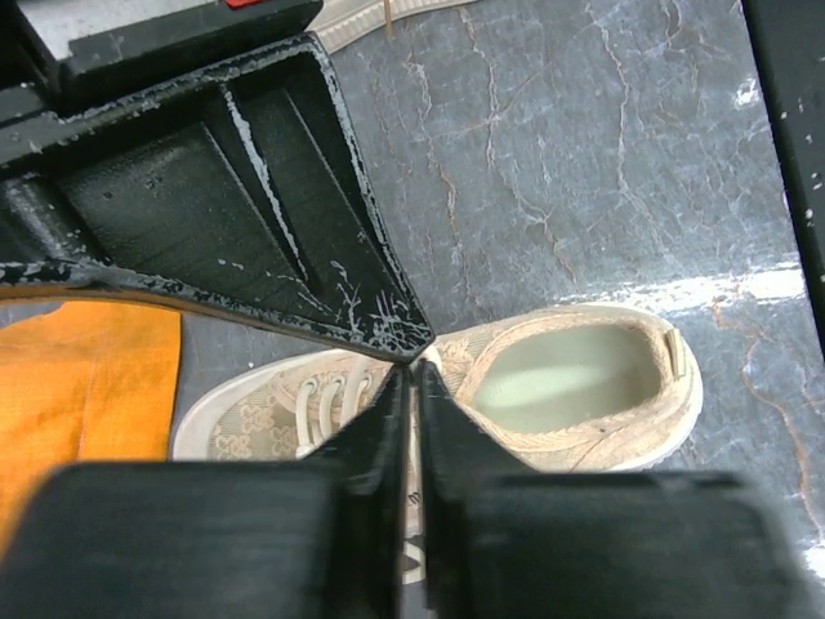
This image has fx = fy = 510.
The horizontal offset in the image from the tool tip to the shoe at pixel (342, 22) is 5 centimetres to the left.
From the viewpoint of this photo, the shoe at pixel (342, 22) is 31 centimetres away.
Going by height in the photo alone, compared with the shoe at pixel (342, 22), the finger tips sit lower.
